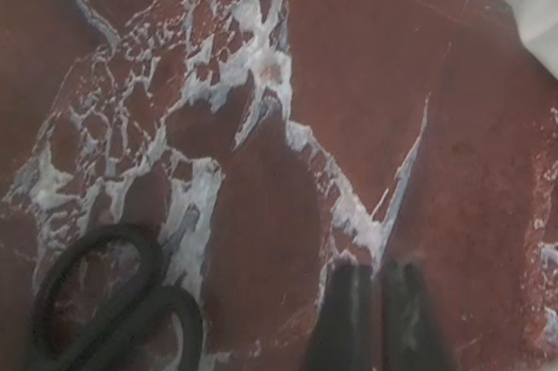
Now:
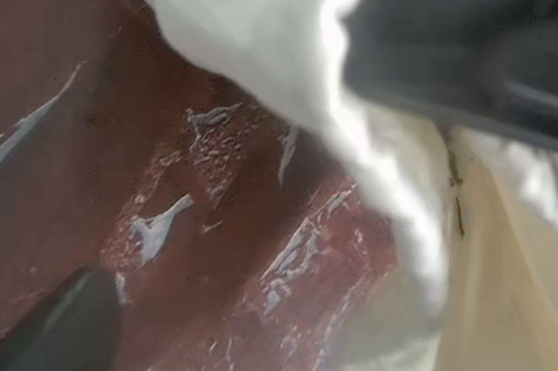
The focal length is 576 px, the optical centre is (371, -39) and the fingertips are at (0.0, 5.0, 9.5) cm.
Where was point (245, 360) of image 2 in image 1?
out of view
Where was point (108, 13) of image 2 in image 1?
[432, 32]
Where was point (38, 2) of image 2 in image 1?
[367, 48]
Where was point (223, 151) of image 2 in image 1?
out of view
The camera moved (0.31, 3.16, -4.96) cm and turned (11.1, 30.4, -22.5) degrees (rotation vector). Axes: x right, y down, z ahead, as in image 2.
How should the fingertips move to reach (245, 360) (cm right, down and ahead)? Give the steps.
Same point in image 1: out of view, so can't triangulate
Depth by eye ≈ 21.4 cm
Right of the camera ≈ -4.7 cm
Down from the camera ≈ 13.9 cm
Offset = (right, down, depth) - fingertips = (-4.7, 13.9, 21.4) - (0.0, 5.0, 9.5) = (-4.7, 8.9, 11.9) cm
Between the fingers? no
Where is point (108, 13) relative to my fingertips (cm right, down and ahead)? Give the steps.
Same point in image 1: (432, 32)
Lens distortion: small
Without the rotation = (432, 32) rotated by (-11.1, -30.4, 22.5) degrees = (49, 118)
Shift in y = 118 - 13 = 105 px
Pixels from centre = 118 - (-39) = 157 px
Depth = (focal length · move down - pixels from centre · move ahead) / shift = (576 · 3.16 - 157 · (-4.96)) / 105 = (1820.16 - (-778.72)) / 105 = 2598.88 / 105 = 24.8 cm
Right of the camera ≈ -11.4 cm
Down from the camera ≈ 2.1 cm
Offset = (right, down, depth) - fingertips = (-11.4, 2.1, 24.8) - (0.0, 5.0, 9.5) = (-11.4, -2.9, 15.3) cm
Between the fingers? no
